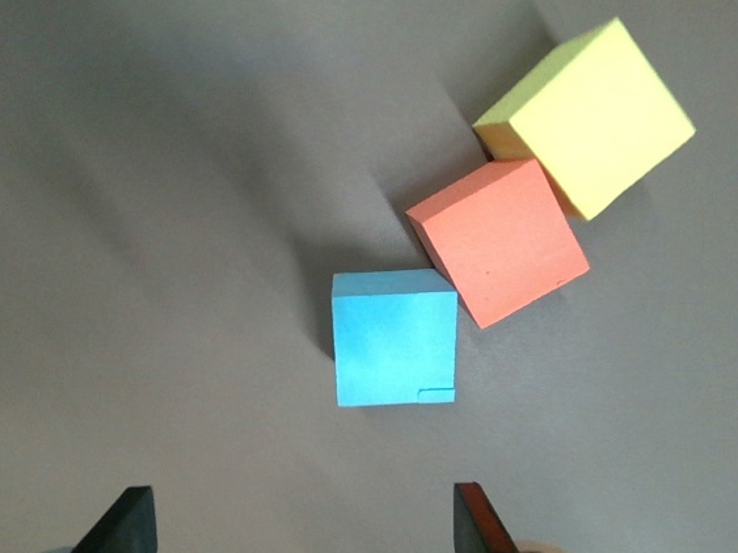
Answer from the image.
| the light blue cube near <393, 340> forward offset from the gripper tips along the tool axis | 9.5 cm |
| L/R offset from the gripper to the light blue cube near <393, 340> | right: 3.9 cm |
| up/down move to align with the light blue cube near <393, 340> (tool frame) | up: 3.3 cm |
